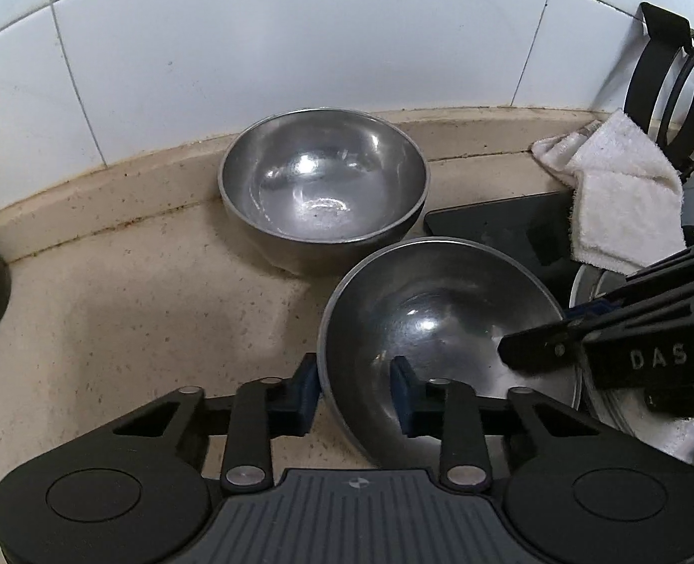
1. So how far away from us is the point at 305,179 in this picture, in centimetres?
21.6 cm
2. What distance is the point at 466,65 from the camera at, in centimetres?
23.3 cm
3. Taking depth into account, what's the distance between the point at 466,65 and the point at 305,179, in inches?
6.0 in
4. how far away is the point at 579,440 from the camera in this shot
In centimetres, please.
6.2 cm
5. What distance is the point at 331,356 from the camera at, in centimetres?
13.9 cm
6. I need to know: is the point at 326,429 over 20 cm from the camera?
no
